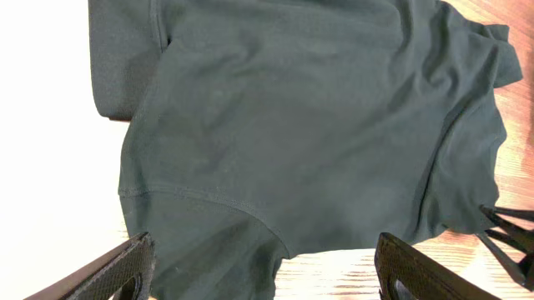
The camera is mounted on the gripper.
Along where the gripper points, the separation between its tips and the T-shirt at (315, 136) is 231mm.
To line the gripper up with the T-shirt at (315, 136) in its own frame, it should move 58mm right and 56mm down.
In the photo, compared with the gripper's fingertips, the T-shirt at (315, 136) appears higher.
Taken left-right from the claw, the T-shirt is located 58mm right.
